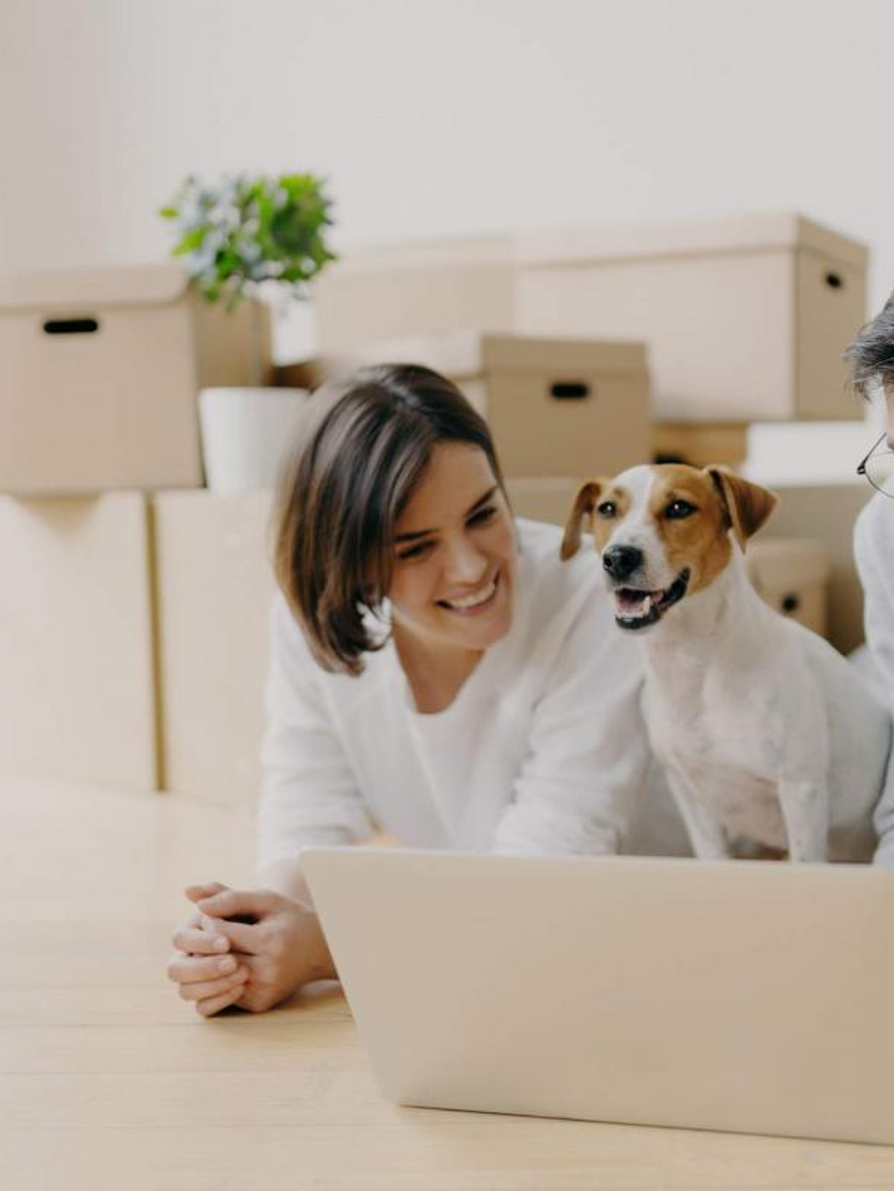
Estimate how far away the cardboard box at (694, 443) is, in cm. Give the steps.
Opposite edges: (652, 440), (747, 446)
Actual size ~ 17.1 cm
Size in the image = sqrt((747 - 652)**2 + (446 - 440)**2) = 95 px
Focal length ~ 1490 px
Distance from the camera = focal length * actual size / size in the image = 1490 * 17.1 / 95 = 268.2 cm
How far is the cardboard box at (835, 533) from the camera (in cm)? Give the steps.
Opposite edges: (851, 481), (843, 653)
Actual size ~ 32.2 cm
Size in the image = sqrt((851 - 843)**2 + (653 - 481)**2) = 172 px
Distance from the camera = focal length * actual size / size in the image = 1490 * 32.2 / 172 = 278.9 cm
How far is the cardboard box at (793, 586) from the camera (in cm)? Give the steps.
Opposite edges: (812, 539), (813, 631)
Actual size ~ 15.3 cm
Size in the image = sqrt((813 - 812)**2 + (631 - 539)**2) = 92 px
Distance from the camera = focal length * actual size / size in the image = 1490 * 15.3 / 92 = 247.8 cm
